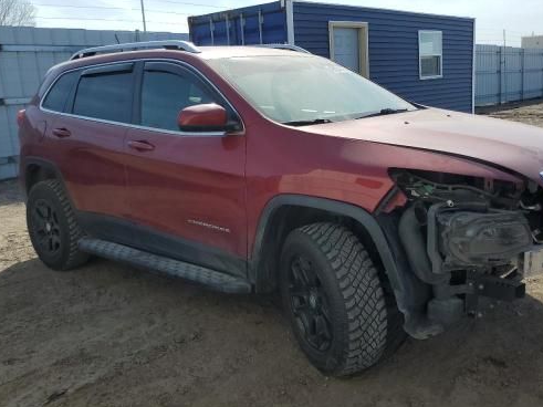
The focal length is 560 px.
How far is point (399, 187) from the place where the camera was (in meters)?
2.67

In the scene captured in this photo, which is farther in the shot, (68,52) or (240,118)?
(68,52)

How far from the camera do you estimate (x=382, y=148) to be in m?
2.77

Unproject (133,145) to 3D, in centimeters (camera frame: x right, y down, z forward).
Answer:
(-97, -41, 398)

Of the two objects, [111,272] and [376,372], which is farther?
[111,272]

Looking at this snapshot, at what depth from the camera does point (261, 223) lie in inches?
126

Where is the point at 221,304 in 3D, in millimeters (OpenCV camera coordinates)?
(-360, 734, 4127)

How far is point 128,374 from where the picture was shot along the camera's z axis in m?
3.28

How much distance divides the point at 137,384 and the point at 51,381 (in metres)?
0.51

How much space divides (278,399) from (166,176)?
160 cm

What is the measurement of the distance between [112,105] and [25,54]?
6885mm

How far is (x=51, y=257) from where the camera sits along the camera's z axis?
5.03 meters

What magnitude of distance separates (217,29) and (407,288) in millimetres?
9692

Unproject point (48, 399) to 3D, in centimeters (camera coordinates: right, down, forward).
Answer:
(-119, 105, 307)

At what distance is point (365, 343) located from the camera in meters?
2.86

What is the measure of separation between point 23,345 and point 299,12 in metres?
8.10

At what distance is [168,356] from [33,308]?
4.78 feet

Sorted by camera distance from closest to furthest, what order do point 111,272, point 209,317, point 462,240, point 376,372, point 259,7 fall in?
point 462,240 < point 376,372 < point 209,317 < point 111,272 < point 259,7

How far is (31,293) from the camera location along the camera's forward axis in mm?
4603

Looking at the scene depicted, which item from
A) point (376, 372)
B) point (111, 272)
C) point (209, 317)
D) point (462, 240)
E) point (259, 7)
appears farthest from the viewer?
point (259, 7)

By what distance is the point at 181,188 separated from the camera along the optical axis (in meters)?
3.64

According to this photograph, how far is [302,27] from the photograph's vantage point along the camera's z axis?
10.3 m
